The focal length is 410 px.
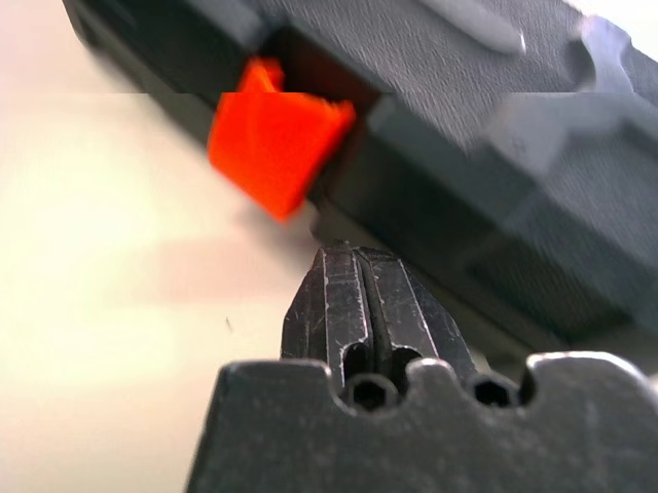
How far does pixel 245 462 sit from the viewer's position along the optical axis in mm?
42

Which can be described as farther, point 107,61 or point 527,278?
point 107,61

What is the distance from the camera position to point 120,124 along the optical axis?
0.477 feet

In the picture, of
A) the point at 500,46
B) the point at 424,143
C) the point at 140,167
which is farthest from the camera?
the point at 140,167

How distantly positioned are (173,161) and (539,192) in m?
0.116

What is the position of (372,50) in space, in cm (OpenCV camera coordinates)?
(1.1, -4.5, 9.4)

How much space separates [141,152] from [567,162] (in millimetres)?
129

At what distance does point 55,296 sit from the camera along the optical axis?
0.112 metres

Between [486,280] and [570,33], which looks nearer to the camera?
[486,280]

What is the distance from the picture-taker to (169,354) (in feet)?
0.367

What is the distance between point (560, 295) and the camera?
0.083 meters

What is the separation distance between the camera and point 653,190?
90 mm

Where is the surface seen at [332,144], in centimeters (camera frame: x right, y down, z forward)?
(0.2, -2.3, 9.2)

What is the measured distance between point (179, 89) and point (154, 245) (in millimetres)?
47

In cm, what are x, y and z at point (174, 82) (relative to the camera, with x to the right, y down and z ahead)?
(-4.3, -4.6, 11.5)

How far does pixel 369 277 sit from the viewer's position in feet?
0.254

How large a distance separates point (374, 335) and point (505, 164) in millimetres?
45

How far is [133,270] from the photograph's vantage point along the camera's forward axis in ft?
0.394

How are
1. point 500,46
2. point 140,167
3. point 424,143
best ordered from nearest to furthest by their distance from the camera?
1. point 424,143
2. point 500,46
3. point 140,167

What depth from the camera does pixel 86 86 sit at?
5.90 inches

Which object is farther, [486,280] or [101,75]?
[101,75]

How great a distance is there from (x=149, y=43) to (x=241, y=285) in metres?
0.074
